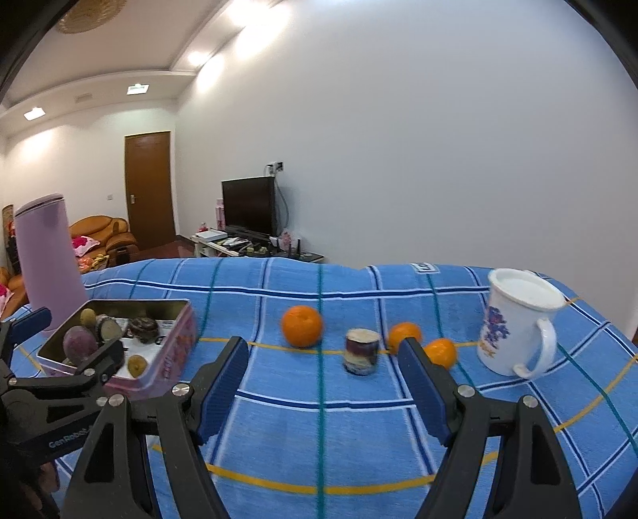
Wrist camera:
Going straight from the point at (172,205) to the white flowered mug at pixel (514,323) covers 4750 millimeters.
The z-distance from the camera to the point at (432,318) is 294 millimeters.
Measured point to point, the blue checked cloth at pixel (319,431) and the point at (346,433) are 21 millimeters apart.
